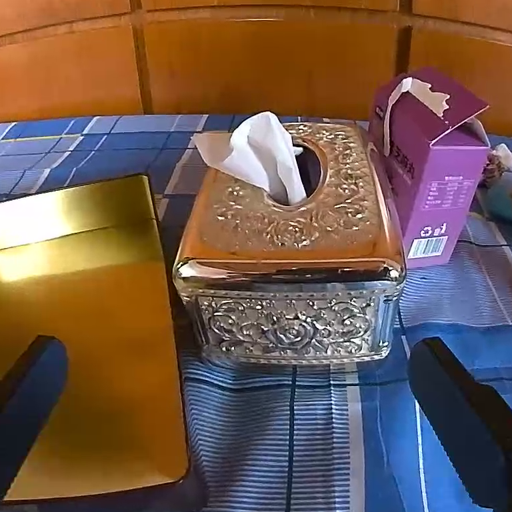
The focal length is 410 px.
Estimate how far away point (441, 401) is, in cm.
8.3
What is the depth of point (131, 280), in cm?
32.5
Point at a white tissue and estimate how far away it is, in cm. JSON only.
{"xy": [261, 153], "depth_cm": 22.4}
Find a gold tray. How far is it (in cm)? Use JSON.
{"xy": [28, 286], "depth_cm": 32.1}
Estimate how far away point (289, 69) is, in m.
0.558
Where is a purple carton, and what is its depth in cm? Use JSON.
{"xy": [435, 179], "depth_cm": 26.5}
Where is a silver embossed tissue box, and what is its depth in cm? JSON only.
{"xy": [288, 259], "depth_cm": 19.2}
